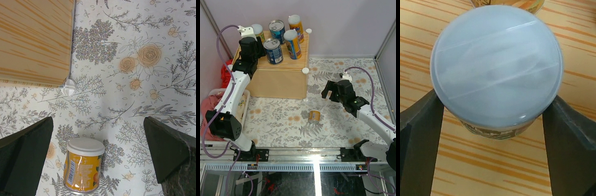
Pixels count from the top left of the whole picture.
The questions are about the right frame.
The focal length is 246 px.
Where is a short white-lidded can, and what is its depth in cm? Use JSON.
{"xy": [496, 67], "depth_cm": 11.2}
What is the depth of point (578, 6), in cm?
22.1
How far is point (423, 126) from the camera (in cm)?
10.8
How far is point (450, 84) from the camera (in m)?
0.110
